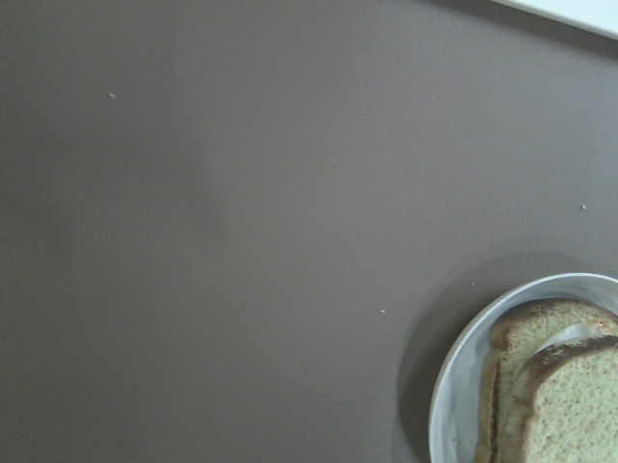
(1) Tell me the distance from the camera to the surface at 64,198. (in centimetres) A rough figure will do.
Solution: The depth is 26 cm.
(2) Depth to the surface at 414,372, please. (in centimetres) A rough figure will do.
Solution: The depth is 31 cm.
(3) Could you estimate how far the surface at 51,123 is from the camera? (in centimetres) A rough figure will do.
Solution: It's 26 cm away.
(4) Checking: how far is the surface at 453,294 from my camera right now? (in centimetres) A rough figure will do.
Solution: Its depth is about 31 cm.
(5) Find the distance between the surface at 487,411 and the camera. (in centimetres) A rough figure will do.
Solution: The depth is 30 cm.
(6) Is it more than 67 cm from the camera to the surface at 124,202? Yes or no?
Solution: No
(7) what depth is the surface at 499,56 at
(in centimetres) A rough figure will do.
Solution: Somewhere near 31 cm.
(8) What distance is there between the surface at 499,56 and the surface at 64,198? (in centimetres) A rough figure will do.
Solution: About 29 cm apart.
